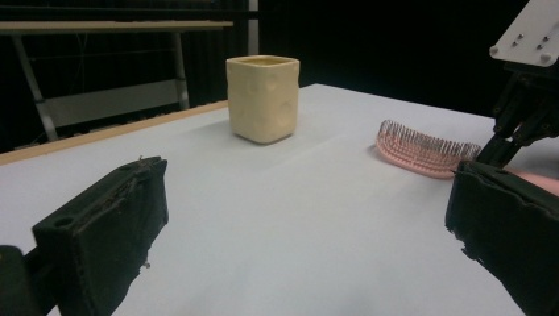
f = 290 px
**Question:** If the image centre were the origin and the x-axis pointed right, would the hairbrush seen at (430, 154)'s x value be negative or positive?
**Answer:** positive

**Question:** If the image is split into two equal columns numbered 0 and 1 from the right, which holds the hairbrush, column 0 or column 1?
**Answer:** column 0

